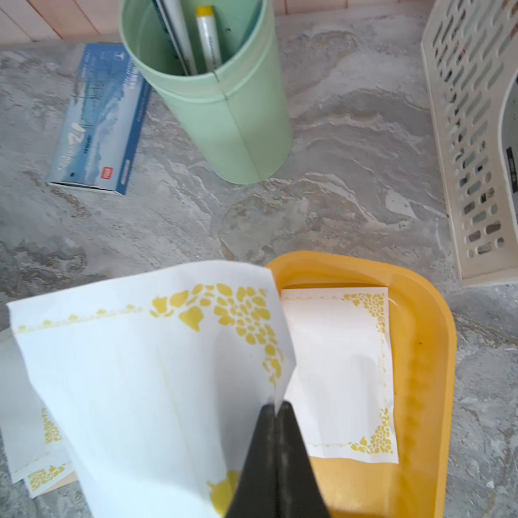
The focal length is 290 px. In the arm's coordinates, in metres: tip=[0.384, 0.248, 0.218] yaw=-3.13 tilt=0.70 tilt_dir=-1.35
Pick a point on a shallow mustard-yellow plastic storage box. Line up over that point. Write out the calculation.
Shallow mustard-yellow plastic storage box: pixel (362, 490)
Going straight down, the gripper lands at: (314, 357)
Error right in the picture ≈ 0.040 m
Error up in the picture ≈ -0.104 m
Picture right, in the arm's axes = (cos(yaw), sin(yaw)) = (cos(-3.13), sin(-3.13)) = (-1.000, -0.012)
Picture up, in the arm's axes = (-sin(yaw), cos(yaw)) = (0.012, -1.000)
Move = error right * picture right + error up * picture up = 0.040 * (-1.000, -0.012) + (-0.104) * (0.012, -1.000) = (-0.041, 0.104) m
Target = tip + move = (0.384, 0.248) + (-0.041, 0.104) = (0.343, 0.352) m
Length of the move = sqrt((-0.041)^2 + 0.104^2) = 0.112 m
Already lined up (within 0.02 m)? 0.112 >= 0.02, so no
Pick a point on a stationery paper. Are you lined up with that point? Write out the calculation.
Stationery paper: pixel (339, 393)
Going straight down, the gripper lands at: (314, 357)
Error right in the picture ≈ 0.023 m
Error up in the picture ≈ -0.029 m
Picture right, in the arm's axes = (cos(yaw), sin(yaw)) = (cos(-3.13), sin(-3.13)) = (-1.000, -0.012)
Picture up, in the arm's axes = (-sin(yaw), cos(yaw)) = (0.012, -1.000)
Move = error right * picture right + error up * picture up = 0.023 * (-1.000, -0.012) + (-0.029) * (0.012, -1.000) = (-0.023, 0.029) m
Target = tip + move = (0.384, 0.248) + (-0.023, 0.029) = (0.361, 0.277) m
Length of the move = sqrt((-0.023)^2 + 0.029^2) = 0.037 m
Lined up (within 0.02 m)? 0.037 >= 0.02, so no
